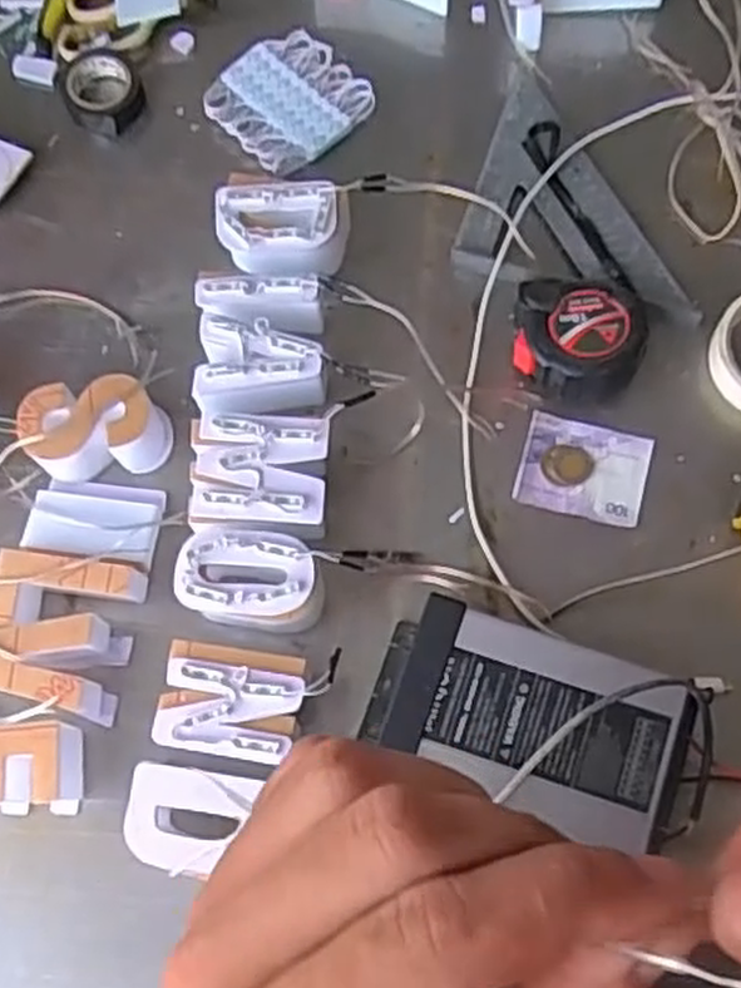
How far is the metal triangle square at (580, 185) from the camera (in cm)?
68.9
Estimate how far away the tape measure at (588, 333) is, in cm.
63.4
